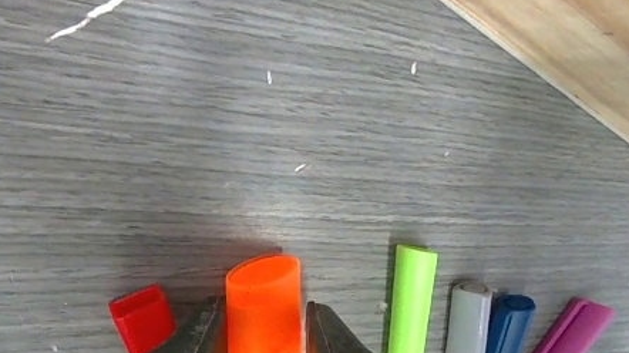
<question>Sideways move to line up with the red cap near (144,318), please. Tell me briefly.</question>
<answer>0.028m left to line up with the red cap near (144,318).</answer>
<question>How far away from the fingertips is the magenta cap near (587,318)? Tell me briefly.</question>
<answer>0.127m in a straight line.</answer>
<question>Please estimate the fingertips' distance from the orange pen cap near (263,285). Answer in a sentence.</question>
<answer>The orange pen cap near (263,285) is 0.012m away.</answer>
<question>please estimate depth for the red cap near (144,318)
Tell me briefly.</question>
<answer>0.133m or so.</answer>
